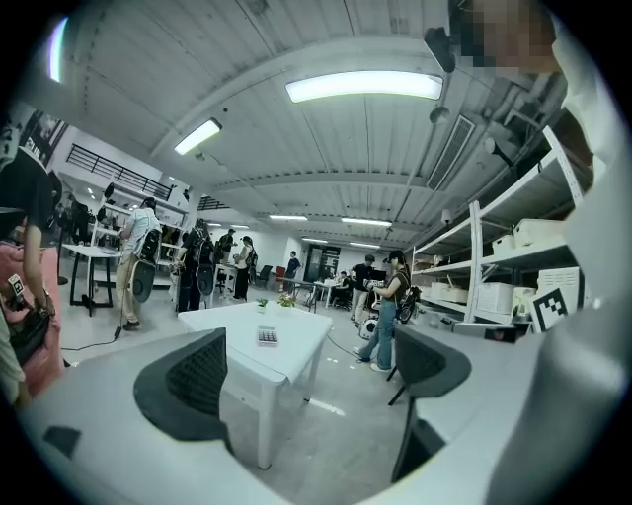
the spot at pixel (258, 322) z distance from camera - 75.5 cm
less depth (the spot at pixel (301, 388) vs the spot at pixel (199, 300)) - The spot at pixel (301, 388)
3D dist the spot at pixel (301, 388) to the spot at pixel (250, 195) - 454.1 cm
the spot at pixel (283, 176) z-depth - 284.5 cm
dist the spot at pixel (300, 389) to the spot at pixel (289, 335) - 101.7 cm
